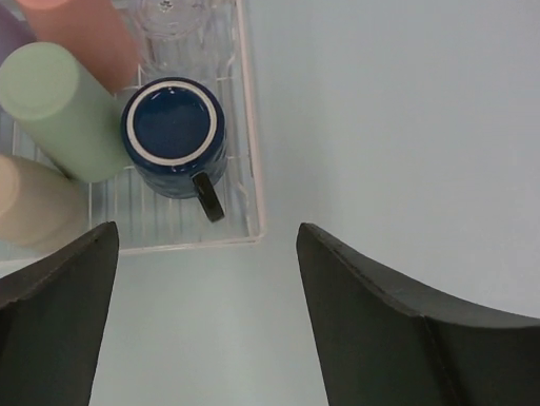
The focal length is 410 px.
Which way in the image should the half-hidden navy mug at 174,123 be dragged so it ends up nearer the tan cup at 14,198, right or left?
Left.
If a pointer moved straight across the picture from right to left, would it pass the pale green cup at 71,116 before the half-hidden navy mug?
No.
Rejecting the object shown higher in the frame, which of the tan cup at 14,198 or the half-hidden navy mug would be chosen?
The tan cup.
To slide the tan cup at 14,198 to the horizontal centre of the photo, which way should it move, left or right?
Right.
